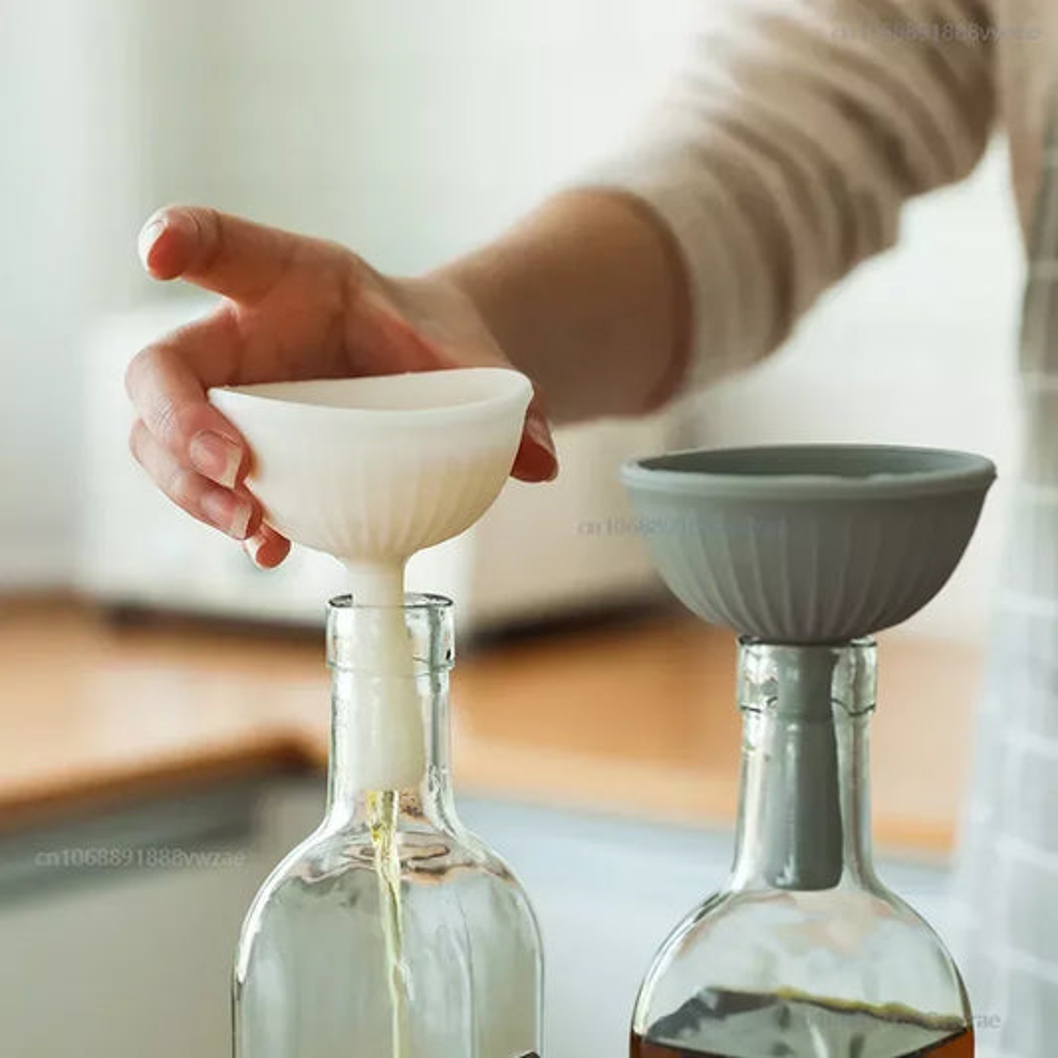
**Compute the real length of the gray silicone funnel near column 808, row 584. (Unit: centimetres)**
9.5 centimeters

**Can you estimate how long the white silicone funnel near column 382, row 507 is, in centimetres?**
9.1 centimeters

